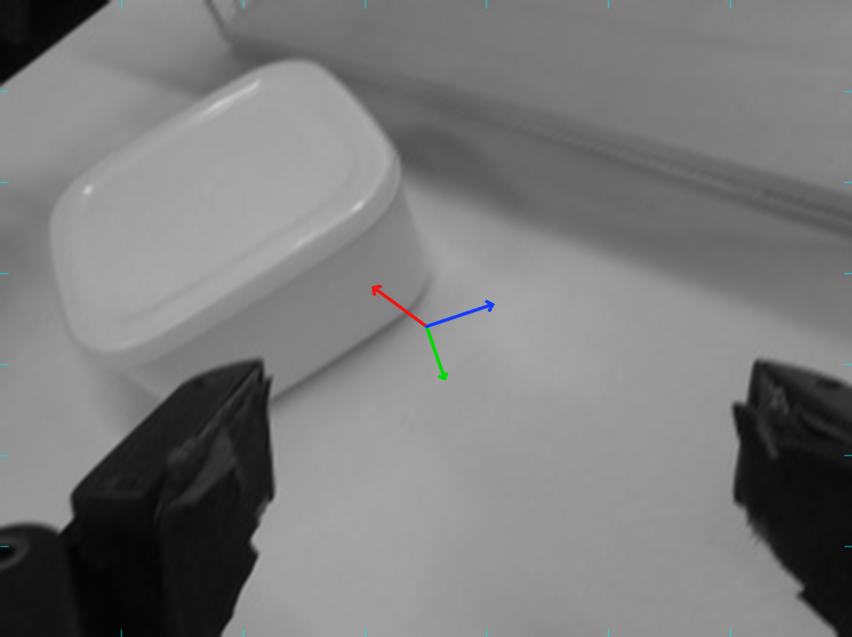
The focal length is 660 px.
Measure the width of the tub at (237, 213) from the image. About 118 millimeters.
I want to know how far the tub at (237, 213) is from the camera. About 223 millimeters.
